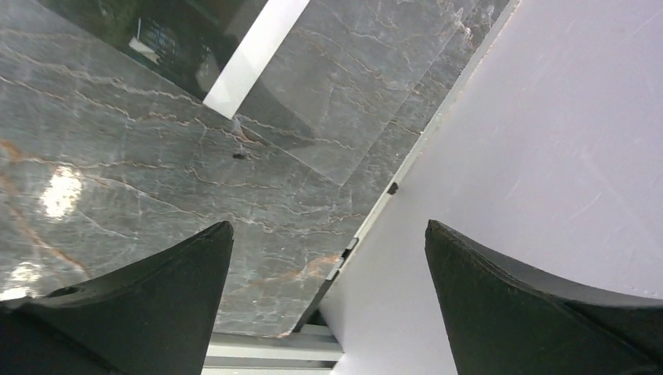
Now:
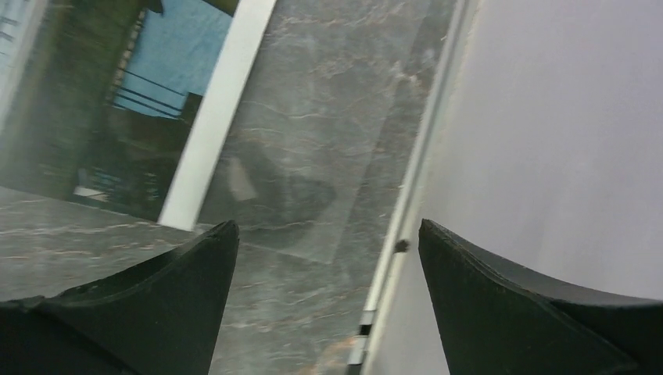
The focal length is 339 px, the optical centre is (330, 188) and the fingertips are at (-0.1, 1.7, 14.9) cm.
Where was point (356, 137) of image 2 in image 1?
[401, 72]
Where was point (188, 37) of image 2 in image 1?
out of view
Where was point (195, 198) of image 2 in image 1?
[243, 88]
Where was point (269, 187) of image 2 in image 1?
[311, 97]
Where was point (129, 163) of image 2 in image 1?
[189, 29]
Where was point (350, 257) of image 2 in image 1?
[359, 185]
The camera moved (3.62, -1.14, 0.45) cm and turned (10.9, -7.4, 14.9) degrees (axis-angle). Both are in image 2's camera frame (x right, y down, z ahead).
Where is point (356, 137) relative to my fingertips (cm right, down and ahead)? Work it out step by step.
In image 1: (401, 72)
Lens distortion: small
Without the rotation = (401, 72) rotated by (-10.9, 7.4, -14.9) degrees = (419, 118)
Disparity in x = 419 - 356 = 63 px
Pixels from centre = 419 - 330 = 89 px
Depth = (focal length · move right - pixels from centre · move ahead) / disparity = (339 · 3.62 - 89 · 0.45) / 63 = (1227.18 - 40.05) / 63 = 1187.13 / 63 = 18.8 cm
Right of the camera = (x - centre x) · depth / focal length = (356 - 330) · 18.8 / 339 = 1.4 cm
Down from the camera = (y - centre y) · depth / focal length = (137 - 188) · 18.8 / 339 = -2.8 cm
From the fingertips = (right, down, depth) - fingertips = (1.4, -2.8, 18.8) - (-0.1, 1.7, 14.9) = (1.5, -4.5, 3.9) cm
Between the fingers? no
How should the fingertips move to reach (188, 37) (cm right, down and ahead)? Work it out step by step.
In image 1: out of view, so can't triangulate
Depth ≈ 14.3 cm
Right of the camera = (x - centre x) · depth / focal length = (188 - 330) · 14.3 / 339 = -6.0 cm
Down from the camera = (y - centre y) · depth / focal length = (37 - 188) · 14.3 / 339 = -6.4 cm
From the fingertips = (right, down, depth) - fingertips = (-6.0, -6.4, 14.3) - (-0.1, 1.7, 14.9) = (-5.9, -8.1, -0.6) cm
Between the fingers? no
